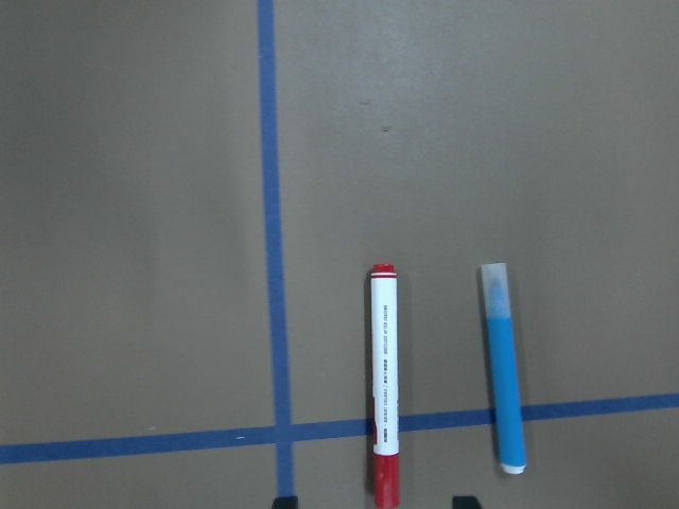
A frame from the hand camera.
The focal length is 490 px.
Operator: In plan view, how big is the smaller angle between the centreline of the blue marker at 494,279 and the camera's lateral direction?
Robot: approximately 86 degrees
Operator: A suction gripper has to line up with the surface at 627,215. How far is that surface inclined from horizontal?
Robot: approximately 0 degrees
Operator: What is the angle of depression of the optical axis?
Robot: approximately 78 degrees
